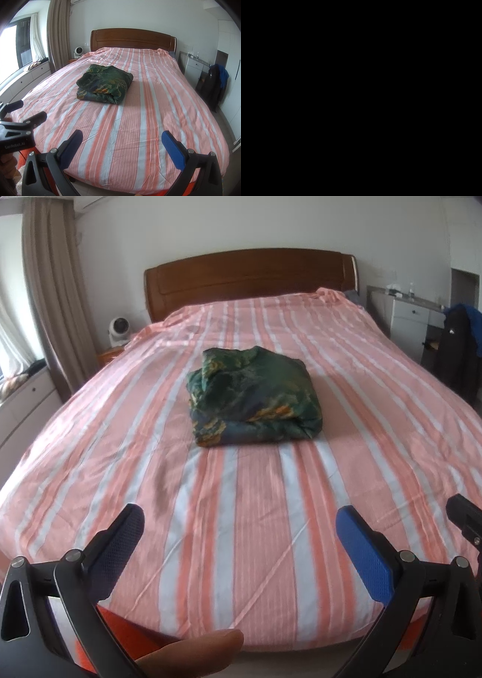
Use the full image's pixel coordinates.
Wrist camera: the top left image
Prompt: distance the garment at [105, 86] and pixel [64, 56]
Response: 2.366 meters

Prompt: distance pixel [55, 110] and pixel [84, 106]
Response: 0.143 meters

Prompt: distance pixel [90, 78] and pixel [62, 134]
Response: 0.232 meters

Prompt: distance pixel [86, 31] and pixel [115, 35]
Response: 0.787 meters

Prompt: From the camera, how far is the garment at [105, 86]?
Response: 0.326 meters

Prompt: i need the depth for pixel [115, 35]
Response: 1.550 meters

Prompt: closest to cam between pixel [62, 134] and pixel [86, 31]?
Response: Pixel [62, 134]

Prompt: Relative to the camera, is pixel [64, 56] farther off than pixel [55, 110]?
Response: Yes

